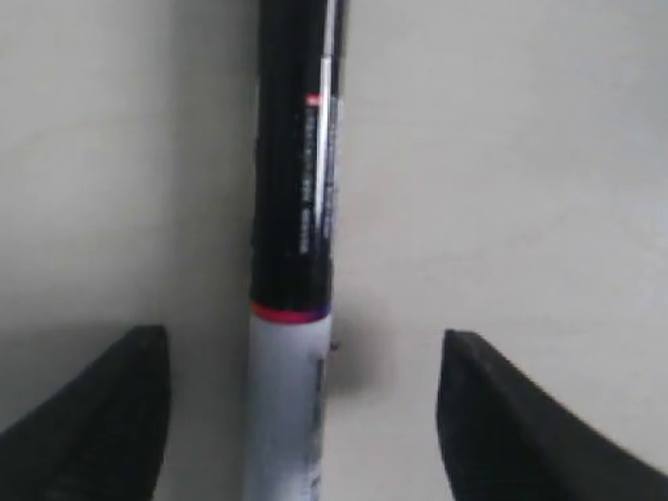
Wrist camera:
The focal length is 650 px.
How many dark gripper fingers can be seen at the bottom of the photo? Two
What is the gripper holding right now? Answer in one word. Nothing
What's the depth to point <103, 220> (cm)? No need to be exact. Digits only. 11
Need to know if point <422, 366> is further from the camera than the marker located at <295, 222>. Yes.
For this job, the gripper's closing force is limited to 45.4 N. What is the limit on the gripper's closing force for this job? The closing force is limited to 45.4 N.
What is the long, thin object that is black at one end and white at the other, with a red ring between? A marker
